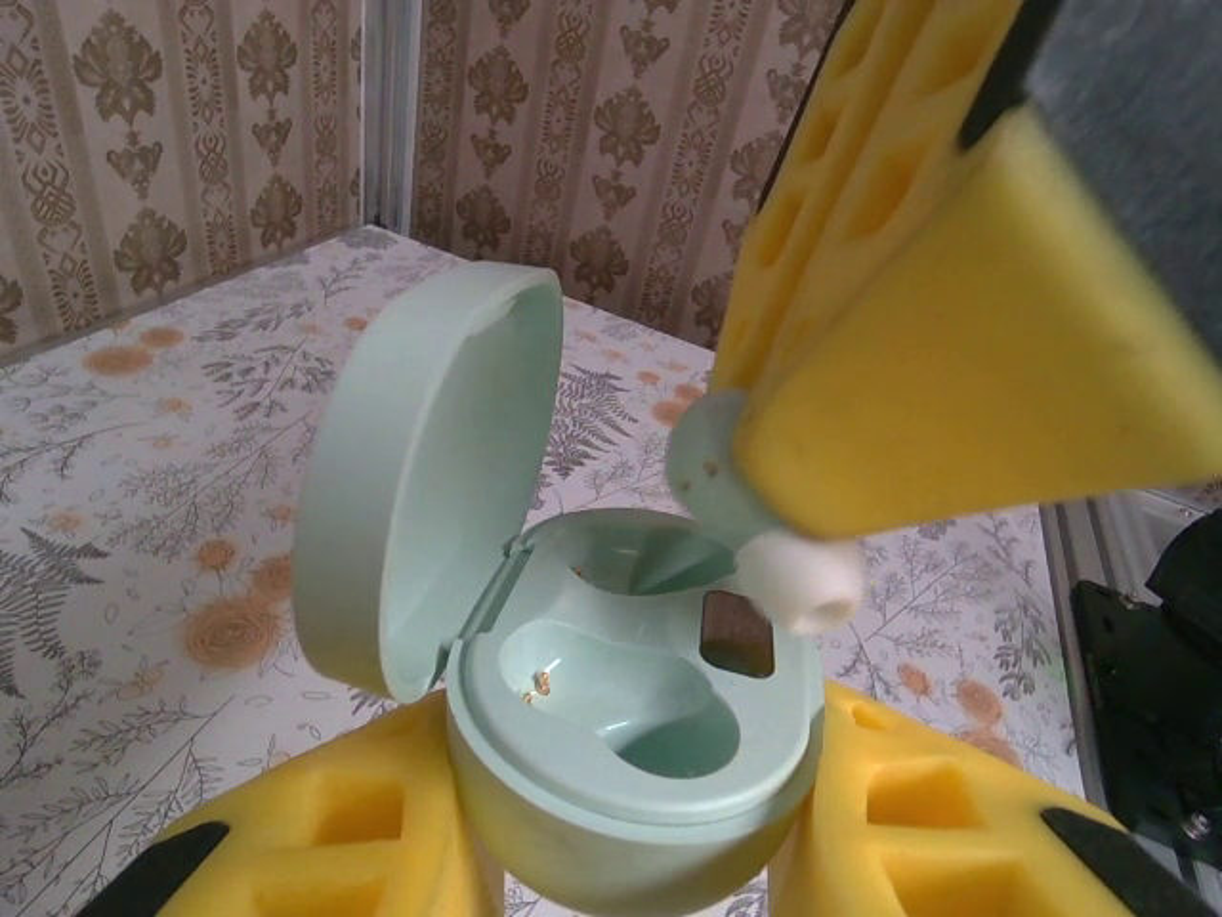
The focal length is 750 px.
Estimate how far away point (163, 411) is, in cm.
48.4
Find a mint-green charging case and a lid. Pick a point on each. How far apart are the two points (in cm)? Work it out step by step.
Mint-green charging case: at (634, 774), depth ≈ 6.3 cm
Lid: at (384, 440), depth ≈ 5.4 cm
Difference across the image ≈ 3.4 cm
Depth difference = 6.3 − 5.4 = 0.9 cm
Total distance = √(difference across the image² + depth difference²) = √(3.4² + 0.9²) = 3.5 cm
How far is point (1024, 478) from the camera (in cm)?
6.1
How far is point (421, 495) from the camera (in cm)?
8.4
